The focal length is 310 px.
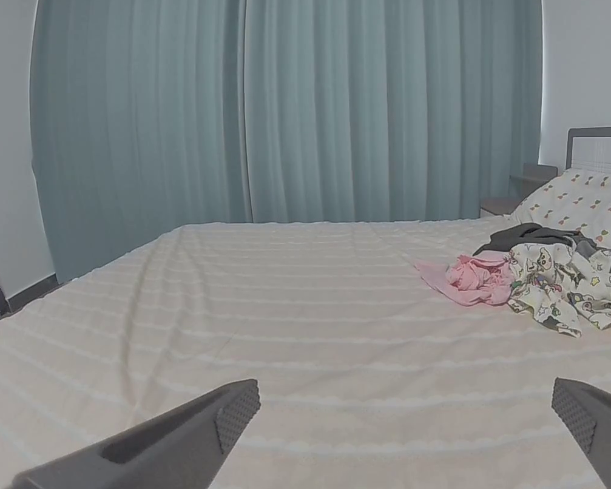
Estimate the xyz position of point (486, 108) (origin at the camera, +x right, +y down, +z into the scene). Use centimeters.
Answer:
(97.9, -78.2, 147.0)

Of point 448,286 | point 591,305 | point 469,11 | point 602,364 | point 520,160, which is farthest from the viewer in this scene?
point 520,160

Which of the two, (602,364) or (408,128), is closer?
(602,364)

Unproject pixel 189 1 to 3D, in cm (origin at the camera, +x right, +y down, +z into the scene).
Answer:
(-74.1, -131.0, 150.7)

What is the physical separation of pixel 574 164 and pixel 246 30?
1805mm

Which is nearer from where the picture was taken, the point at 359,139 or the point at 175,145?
the point at 359,139

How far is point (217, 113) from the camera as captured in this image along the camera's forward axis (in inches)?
65.18

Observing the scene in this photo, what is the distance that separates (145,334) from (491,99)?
1869mm

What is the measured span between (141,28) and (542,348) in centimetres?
231.8

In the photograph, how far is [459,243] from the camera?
3.277 ft

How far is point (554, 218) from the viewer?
35.38 inches

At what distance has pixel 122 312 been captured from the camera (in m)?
0.767

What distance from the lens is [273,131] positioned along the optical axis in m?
1.629

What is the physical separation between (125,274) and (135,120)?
1154 mm

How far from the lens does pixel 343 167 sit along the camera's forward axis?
5.357 feet

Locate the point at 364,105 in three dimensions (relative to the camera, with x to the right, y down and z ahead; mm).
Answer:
(280, -720, 1529)

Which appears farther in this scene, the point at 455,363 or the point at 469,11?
the point at 469,11

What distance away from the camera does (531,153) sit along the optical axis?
4.832 feet

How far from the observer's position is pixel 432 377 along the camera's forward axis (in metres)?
0.435

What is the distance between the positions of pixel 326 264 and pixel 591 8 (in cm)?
160.6

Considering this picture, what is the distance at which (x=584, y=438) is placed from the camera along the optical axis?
0.190 feet

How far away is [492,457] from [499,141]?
5.745 ft

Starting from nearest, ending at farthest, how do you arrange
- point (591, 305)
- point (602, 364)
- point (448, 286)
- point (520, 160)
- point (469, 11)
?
1. point (602, 364)
2. point (591, 305)
3. point (448, 286)
4. point (469, 11)
5. point (520, 160)
